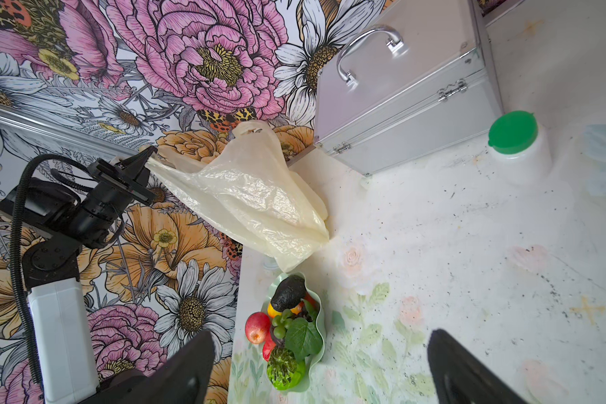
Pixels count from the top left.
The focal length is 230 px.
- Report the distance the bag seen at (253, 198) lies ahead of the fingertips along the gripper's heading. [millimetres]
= 367
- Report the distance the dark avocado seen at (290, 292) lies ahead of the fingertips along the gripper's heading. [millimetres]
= 291
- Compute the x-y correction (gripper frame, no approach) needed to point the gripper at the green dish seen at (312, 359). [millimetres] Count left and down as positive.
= 12, 342
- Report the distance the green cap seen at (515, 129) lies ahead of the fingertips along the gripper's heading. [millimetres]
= 187
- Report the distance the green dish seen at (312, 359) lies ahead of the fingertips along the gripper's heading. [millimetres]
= 210
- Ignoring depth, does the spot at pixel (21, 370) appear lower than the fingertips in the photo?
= yes
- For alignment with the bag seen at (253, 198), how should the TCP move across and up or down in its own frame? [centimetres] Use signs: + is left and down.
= 13.2, 10.0
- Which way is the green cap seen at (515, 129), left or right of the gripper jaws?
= right
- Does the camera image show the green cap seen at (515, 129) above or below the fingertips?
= above
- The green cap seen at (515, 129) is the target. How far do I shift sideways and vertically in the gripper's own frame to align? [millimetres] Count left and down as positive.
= -206, -52
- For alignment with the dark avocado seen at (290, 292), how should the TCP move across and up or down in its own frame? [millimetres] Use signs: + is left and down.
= 59, 264
